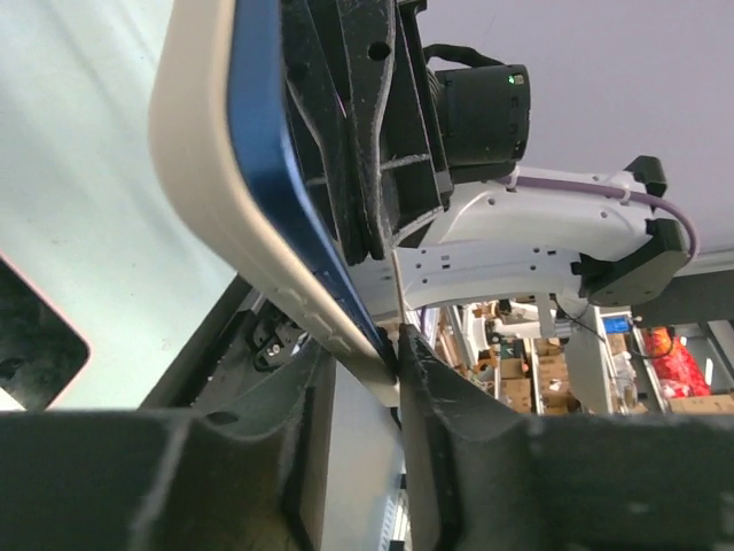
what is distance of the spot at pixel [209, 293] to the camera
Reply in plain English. Approximately 44.7 centimeters.
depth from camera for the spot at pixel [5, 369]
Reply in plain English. The camera is 26.2 centimeters from the spot at pixel [5, 369].
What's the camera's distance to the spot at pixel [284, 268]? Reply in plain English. Depth: 8.0 centimeters.
